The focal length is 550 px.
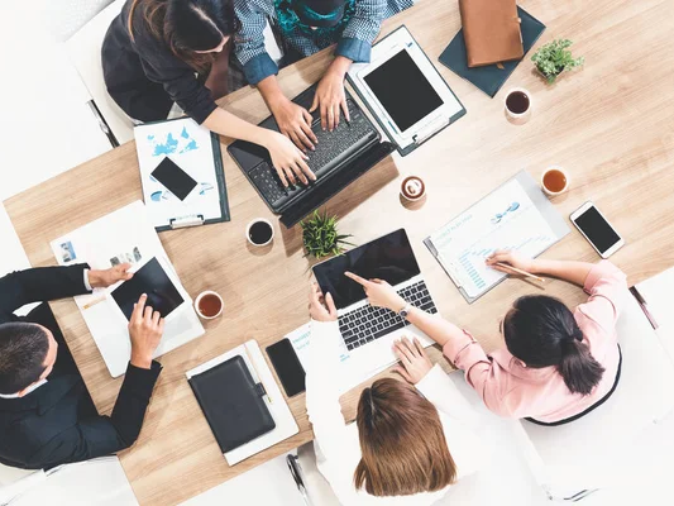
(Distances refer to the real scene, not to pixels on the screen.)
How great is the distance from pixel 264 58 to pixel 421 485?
1299 millimetres

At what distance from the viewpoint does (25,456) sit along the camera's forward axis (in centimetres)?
150

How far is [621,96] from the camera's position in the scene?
5.54 feet

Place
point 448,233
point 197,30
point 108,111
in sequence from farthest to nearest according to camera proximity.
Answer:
1. point 108,111
2. point 448,233
3. point 197,30

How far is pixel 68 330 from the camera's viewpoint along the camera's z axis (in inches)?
63.6

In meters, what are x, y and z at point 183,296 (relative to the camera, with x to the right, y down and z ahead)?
(-0.44, 0.12, 1.58)

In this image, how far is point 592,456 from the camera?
4.94 ft

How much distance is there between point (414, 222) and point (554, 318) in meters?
0.49

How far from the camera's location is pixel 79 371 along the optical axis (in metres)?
1.73

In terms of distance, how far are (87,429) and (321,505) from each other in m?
0.72

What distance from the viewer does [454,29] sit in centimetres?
172

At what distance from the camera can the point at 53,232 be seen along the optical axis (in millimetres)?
1649

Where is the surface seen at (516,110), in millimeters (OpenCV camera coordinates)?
(548, -434, 1675)

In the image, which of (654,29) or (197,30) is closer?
(197,30)

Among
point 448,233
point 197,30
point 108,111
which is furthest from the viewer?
point 108,111

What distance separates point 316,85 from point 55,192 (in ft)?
2.78

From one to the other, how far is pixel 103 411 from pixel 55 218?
59 centimetres

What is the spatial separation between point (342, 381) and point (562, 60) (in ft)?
3.78

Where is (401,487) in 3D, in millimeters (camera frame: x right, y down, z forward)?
(159, 576, 1351)

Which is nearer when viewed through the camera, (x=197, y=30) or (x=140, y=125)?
(x=197, y=30)

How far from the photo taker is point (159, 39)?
149cm

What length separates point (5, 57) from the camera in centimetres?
258

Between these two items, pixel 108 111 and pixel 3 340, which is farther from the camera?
pixel 108 111
